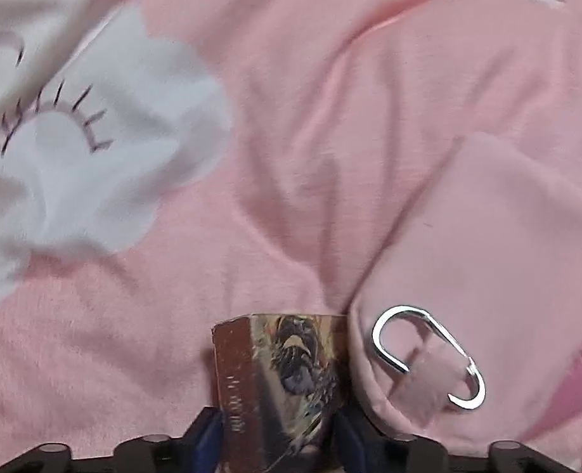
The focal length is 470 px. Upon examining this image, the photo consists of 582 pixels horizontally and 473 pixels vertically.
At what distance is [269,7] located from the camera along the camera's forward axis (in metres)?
0.23

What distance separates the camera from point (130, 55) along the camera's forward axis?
200mm

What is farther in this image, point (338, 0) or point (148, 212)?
point (338, 0)

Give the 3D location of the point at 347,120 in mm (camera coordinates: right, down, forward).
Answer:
(27, -56, 221)

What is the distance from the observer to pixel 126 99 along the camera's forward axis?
0.647 feet

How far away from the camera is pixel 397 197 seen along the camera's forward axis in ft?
0.68

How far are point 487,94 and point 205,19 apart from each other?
14.9 centimetres

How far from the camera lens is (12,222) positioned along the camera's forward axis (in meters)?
0.17

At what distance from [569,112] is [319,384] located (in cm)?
22.2

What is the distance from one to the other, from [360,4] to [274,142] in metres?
0.11

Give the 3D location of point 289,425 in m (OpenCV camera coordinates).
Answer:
(0.000, 0.052, 0.124)

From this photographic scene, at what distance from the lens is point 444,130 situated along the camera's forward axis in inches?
8.64

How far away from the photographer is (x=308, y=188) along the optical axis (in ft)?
0.68

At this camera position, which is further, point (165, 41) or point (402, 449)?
point (165, 41)

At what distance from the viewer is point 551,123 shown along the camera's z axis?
0.23m

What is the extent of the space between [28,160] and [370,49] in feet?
0.58

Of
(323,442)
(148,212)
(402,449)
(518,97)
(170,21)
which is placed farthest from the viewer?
(518,97)
